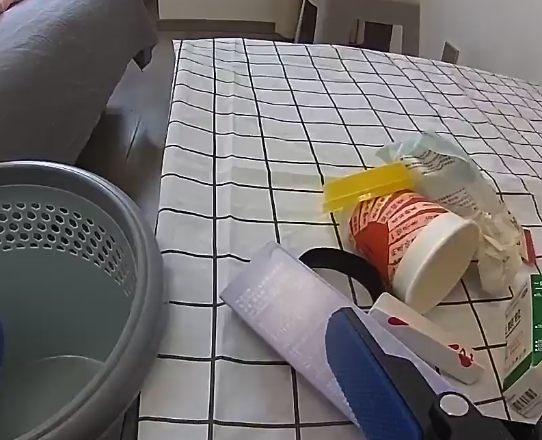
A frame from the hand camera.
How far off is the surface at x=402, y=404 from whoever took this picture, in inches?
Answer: Depth: 3.1 inches.
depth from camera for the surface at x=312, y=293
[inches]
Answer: It's roughly 8.4 inches from the lens.
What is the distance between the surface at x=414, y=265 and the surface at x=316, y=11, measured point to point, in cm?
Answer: Around 96.4 centimeters.
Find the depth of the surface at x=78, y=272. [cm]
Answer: Somewhere near 35.4 centimeters.
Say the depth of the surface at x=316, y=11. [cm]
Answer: Close to 101.1 centimeters.
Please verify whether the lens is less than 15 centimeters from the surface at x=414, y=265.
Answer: No.
